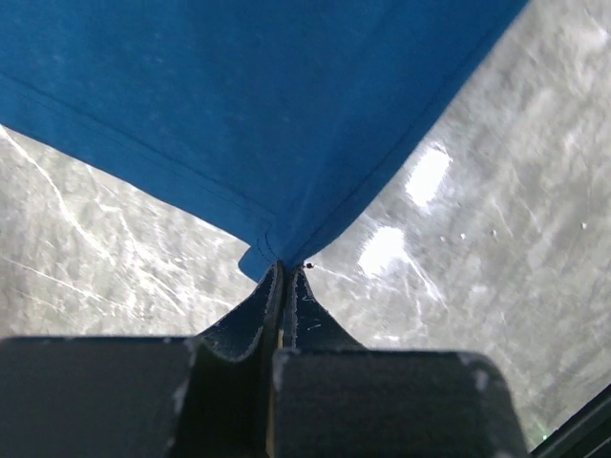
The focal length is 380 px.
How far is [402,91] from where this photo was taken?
0.587 feet

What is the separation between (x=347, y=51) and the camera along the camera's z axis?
0.574 ft

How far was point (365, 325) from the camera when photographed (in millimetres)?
231

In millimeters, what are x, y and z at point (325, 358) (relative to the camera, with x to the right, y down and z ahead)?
(2, 11, 33)

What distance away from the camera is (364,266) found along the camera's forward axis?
0.709 ft

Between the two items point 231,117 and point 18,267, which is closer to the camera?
point 231,117

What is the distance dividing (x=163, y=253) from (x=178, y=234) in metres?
0.017

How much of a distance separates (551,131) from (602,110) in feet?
0.073

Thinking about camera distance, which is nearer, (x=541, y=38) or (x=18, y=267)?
(x=541, y=38)

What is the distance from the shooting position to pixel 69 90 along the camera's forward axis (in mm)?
199

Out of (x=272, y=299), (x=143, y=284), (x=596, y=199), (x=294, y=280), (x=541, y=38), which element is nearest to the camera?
(x=272, y=299)

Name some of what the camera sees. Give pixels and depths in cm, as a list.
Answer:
- blue cloth (286,124): 19.2 cm

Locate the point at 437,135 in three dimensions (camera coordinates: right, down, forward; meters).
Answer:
(0.066, -0.047, 0.185)

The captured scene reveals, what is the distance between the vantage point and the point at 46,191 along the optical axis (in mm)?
225

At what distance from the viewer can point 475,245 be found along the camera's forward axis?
20.3 centimetres

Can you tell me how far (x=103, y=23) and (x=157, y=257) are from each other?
12.9 centimetres

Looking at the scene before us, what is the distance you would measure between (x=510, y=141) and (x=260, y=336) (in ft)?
0.538

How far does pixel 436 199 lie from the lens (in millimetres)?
197
